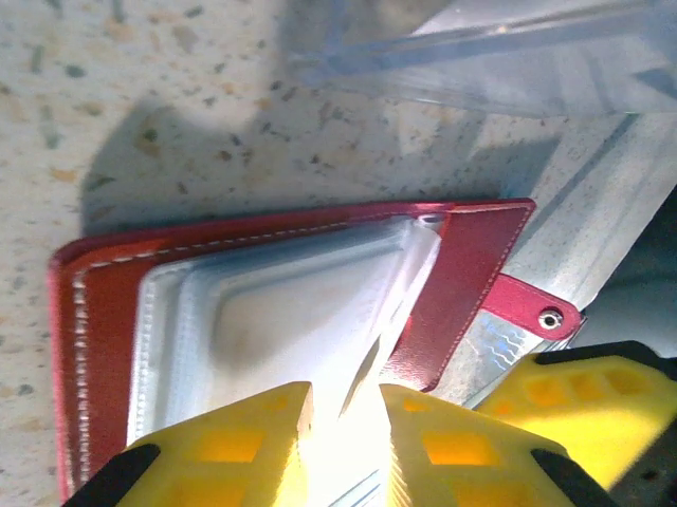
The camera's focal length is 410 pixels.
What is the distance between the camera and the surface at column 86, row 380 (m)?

0.069 metres

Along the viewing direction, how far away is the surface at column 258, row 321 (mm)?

82 millimetres

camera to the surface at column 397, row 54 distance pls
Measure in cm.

8.2 centimetres

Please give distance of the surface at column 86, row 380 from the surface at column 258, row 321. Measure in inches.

1.2 inches

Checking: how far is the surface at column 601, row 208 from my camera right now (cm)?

28.5 centimetres

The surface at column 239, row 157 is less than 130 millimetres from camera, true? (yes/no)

yes

